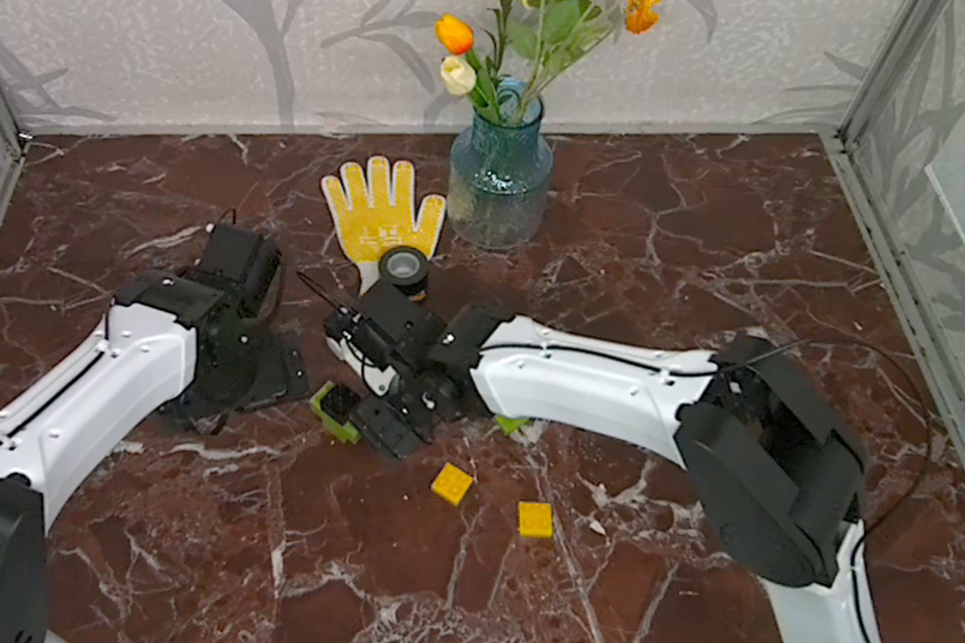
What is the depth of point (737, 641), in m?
0.818
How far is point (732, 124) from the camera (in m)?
1.282
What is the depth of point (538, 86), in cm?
99.6
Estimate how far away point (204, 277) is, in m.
0.711
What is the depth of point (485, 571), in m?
0.858
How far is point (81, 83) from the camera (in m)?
1.211
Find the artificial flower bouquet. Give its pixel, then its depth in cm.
(538, 34), 96.8 cm
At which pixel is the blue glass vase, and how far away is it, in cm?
(498, 170), 104.0 cm
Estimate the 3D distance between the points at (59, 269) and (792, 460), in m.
0.862
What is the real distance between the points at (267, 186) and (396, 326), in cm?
49.0
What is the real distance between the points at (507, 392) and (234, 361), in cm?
22.5
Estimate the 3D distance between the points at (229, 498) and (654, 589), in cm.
42.8
